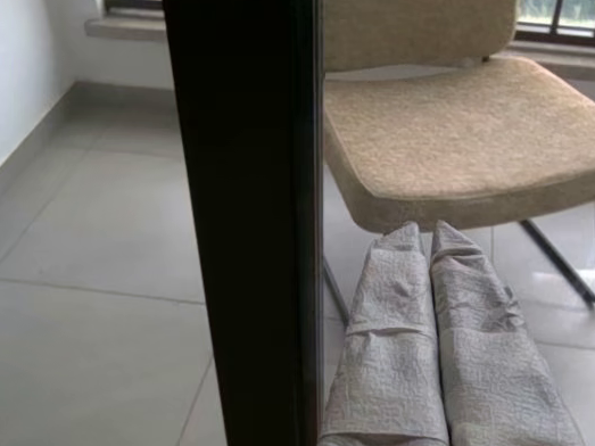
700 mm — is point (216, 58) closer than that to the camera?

Yep.

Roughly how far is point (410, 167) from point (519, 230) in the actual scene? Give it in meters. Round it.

Approx. 0.60 m.

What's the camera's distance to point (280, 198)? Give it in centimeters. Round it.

Approx. 54 cm.

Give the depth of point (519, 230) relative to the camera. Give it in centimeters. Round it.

Approx. 188 cm.

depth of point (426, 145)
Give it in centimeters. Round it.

Approx. 149 cm.

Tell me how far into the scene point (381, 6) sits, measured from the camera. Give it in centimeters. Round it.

Approx. 170 cm.

